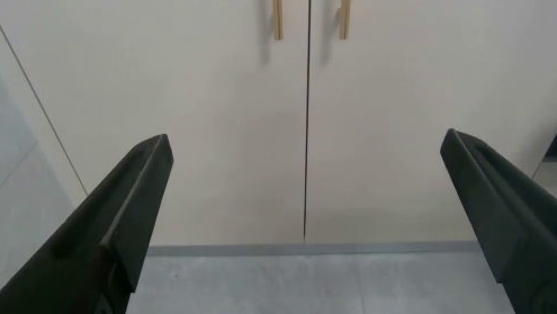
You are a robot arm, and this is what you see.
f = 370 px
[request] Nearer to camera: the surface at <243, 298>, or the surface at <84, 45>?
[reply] the surface at <84, 45>
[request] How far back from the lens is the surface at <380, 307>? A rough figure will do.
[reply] 781mm
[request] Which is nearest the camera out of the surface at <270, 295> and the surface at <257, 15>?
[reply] the surface at <257, 15>
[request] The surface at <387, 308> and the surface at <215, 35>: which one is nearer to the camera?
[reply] the surface at <215, 35>
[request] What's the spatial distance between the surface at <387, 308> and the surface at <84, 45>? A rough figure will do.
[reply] 748mm
